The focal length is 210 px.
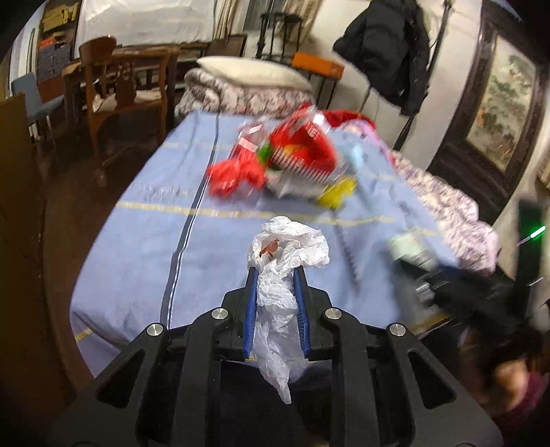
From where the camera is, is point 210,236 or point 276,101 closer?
point 210,236

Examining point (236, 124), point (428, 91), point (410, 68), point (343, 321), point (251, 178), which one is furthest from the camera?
point (428, 91)

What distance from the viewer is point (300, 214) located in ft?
0.811

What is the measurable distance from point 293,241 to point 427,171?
1.352 m

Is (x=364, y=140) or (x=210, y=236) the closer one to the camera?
(x=210, y=236)

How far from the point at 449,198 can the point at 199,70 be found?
1.486 meters

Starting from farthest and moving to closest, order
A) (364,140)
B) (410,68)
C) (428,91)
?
(428,91) → (410,68) → (364,140)

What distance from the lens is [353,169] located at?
22.2 cm

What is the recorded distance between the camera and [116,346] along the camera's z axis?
0.106 metres

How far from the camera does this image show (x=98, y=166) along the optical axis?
0.819 m

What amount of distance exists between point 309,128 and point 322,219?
4.19 inches

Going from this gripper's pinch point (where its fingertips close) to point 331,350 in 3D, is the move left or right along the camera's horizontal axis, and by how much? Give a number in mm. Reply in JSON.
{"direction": "right", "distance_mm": 20}

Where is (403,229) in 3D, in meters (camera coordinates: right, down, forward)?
(0.185, 0.014, 0.267)

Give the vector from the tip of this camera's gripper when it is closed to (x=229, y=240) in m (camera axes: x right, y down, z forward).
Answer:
(-0.044, -0.016, 0.068)

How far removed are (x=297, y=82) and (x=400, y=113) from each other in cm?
67.3

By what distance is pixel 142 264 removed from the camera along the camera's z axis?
0.156 metres

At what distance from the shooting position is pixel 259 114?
100.3 cm

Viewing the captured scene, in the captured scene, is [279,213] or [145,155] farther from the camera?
[145,155]

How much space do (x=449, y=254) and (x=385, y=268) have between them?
0.544 ft

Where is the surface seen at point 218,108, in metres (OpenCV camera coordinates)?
(-0.270, -0.526, 0.872)

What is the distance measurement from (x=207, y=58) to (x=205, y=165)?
1.111 metres

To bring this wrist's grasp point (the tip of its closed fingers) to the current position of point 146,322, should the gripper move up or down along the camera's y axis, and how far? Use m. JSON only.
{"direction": "down", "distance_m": 0.042}

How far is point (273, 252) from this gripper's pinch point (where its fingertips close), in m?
0.016

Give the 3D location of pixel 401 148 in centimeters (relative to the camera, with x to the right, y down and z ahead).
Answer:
(94.5, -53.8, 132.6)

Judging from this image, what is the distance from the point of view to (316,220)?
24.5cm

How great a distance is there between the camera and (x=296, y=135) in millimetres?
230

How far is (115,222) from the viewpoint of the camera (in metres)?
0.178
